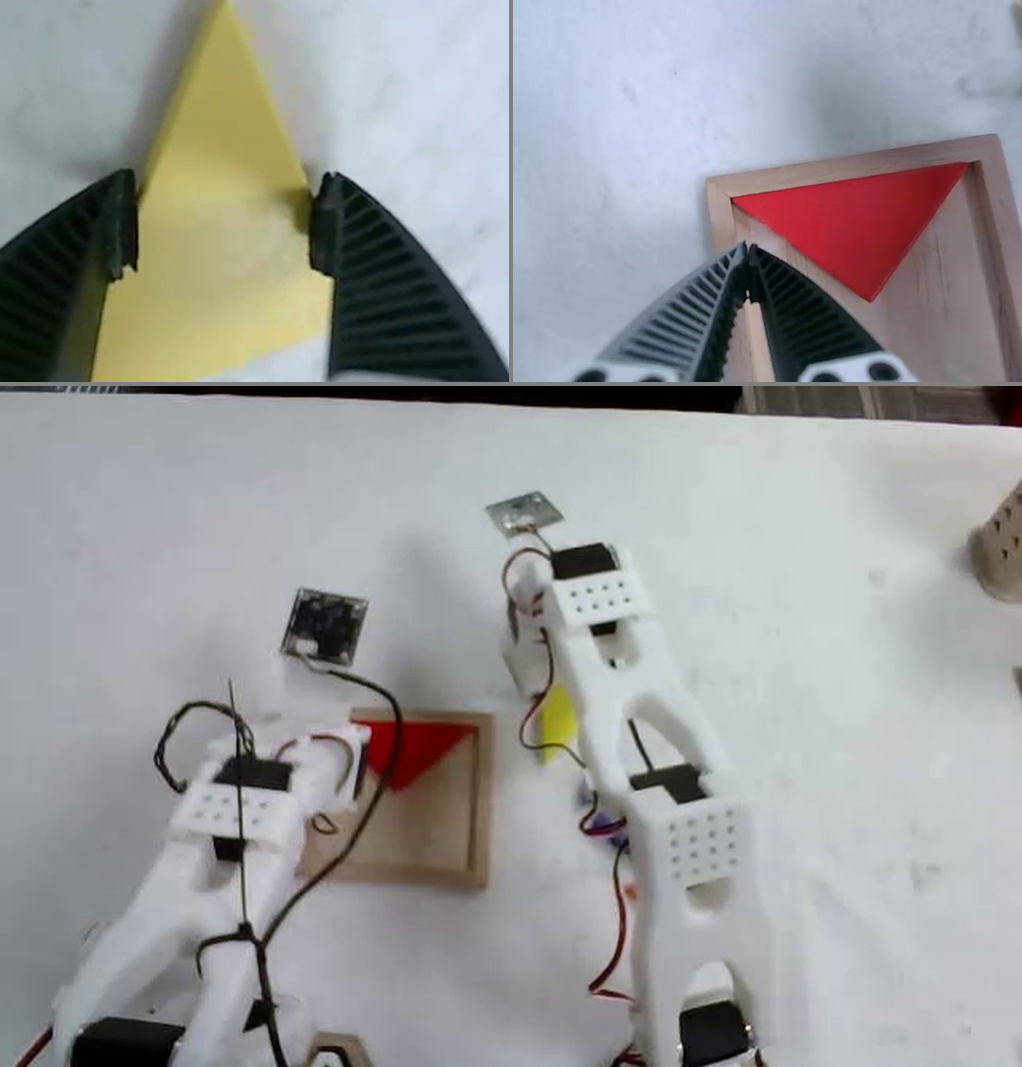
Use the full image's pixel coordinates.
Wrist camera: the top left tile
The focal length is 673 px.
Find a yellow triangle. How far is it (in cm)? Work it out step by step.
Pixel: (220, 124)
Edge pixels: (139, 204), (307, 253)
Size in pixels = sqrt((307 - 139)**2 + (253 - 204)**2) = 175 px
True size ~ 3.3 cm
Distance from the camera = focal length * true size / size in pixels = 673 * 3.3 / 175 = 12.7 cm
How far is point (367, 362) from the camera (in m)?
0.085
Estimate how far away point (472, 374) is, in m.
0.081
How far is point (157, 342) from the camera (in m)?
0.132
